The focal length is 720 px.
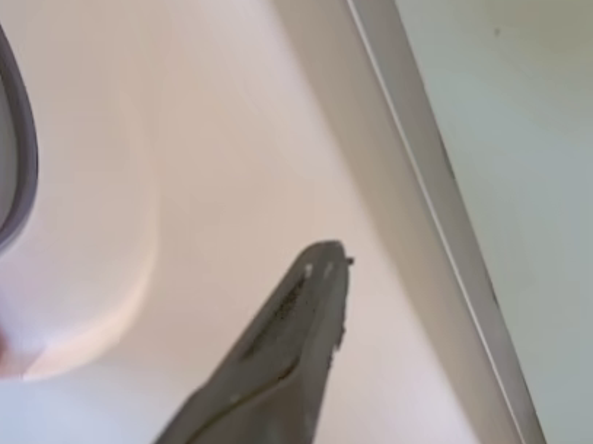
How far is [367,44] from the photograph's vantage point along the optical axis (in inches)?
9.86

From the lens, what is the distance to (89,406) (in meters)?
0.50

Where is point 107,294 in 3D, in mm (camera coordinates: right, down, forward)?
(-98, 39, 429)

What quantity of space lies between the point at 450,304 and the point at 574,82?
0.15 meters

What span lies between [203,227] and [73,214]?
9.0cm

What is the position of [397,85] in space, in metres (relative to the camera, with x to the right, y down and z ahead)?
(0.036, -0.050, 0.262)

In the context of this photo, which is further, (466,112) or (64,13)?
(64,13)

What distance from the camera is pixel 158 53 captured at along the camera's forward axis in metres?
0.27

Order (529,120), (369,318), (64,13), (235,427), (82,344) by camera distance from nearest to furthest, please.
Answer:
(235,427) < (529,120) < (64,13) < (369,318) < (82,344)

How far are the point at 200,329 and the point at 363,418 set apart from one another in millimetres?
102

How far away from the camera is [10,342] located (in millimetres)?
502

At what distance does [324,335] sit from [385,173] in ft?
0.67

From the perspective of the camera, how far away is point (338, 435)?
433 mm

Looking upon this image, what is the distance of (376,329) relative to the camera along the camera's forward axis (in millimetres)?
350

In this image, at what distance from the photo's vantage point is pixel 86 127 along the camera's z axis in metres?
0.34

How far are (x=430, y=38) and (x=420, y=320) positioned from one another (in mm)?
150

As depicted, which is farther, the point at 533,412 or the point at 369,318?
the point at 533,412

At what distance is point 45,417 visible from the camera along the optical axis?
0.53 m

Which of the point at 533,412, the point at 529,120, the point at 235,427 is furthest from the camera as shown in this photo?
the point at 533,412

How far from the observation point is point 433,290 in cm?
33.2

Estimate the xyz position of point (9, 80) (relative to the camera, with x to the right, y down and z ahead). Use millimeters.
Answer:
(-122, -62, 344)

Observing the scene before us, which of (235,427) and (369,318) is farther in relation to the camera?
(369,318)

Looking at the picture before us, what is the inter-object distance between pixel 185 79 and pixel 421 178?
0.10 meters
